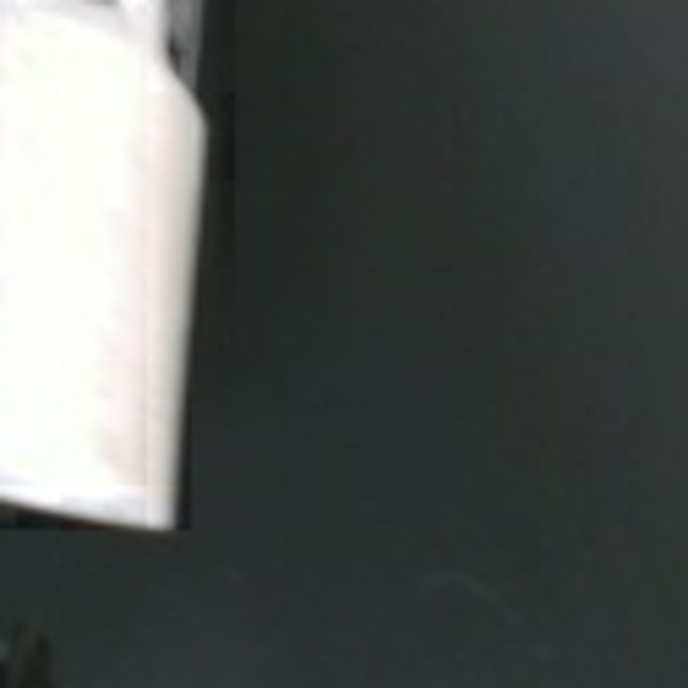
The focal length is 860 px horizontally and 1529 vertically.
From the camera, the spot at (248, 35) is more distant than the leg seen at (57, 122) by 44 mm.
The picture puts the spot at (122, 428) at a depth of 125 mm.
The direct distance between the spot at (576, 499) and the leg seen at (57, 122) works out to 101 mm.
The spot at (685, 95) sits 166 mm from the camera.
